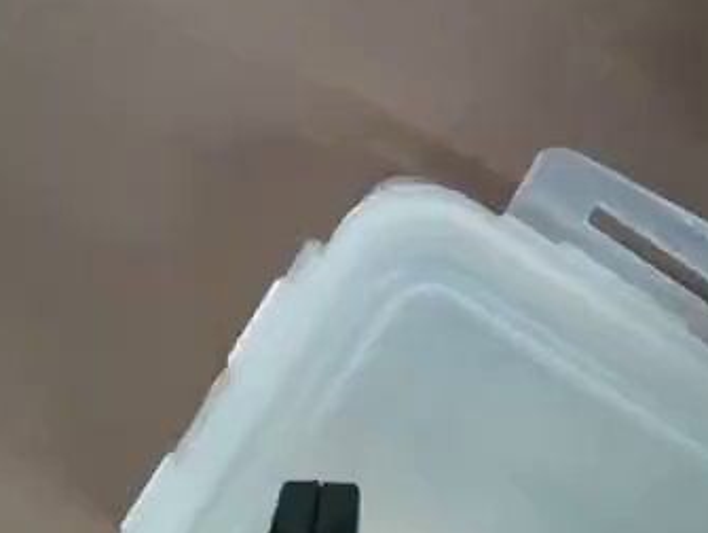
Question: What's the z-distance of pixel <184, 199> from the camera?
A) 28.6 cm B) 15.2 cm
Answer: A

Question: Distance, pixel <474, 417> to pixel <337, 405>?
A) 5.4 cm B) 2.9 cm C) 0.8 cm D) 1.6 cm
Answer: B

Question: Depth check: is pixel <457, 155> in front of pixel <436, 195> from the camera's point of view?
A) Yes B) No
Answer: B

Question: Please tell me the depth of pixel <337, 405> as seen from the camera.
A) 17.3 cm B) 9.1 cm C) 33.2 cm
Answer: A

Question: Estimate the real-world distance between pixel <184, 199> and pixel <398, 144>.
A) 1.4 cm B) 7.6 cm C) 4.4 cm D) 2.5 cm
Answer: B

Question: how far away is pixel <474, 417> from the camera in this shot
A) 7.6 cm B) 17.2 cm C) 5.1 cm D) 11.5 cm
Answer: B

